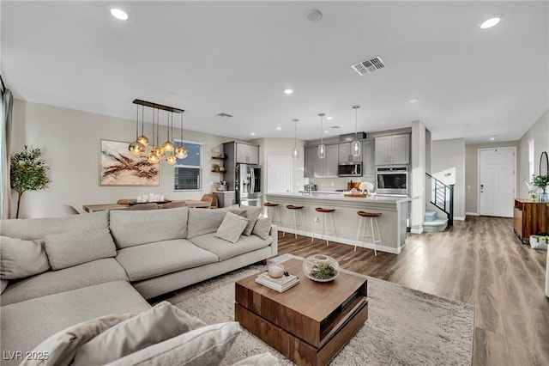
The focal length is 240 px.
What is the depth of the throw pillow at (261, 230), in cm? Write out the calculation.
Opposite edges: (267, 217), (259, 237)
Actual span ≈ 32.4 cm
Apparent span = √((267 − 259)² + (237 − 217)²) = 22 px
Depth = focal length × actual span ÷ apparent span = 240 × 32.4 ÷ 22 = 353.5 cm
